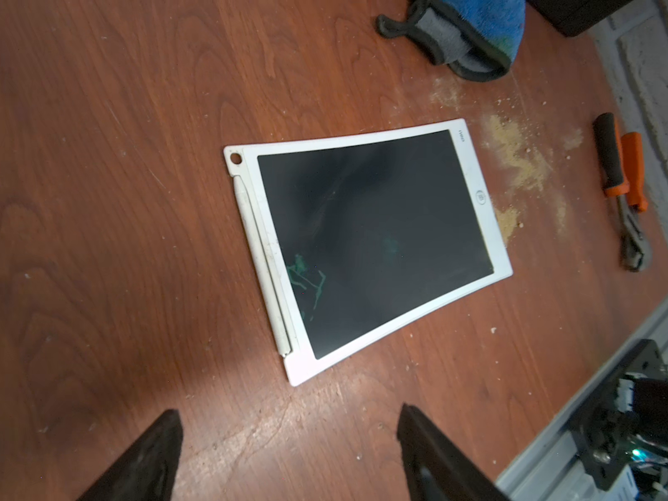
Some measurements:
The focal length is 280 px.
Sweeping upward from the bottom border of the picture, would the white-framed tablet be reached before the fluffy blue cleaning mitt?
A. yes
B. no
Answer:
A
Relative to the fluffy blue cleaning mitt, is the camera's pointing error a rightward one?
A. no
B. yes
Answer:
A
Going by the picture, should the fluffy blue cleaning mitt be shifted left or right to make it more off-centre?
A. left
B. right
Answer:
B
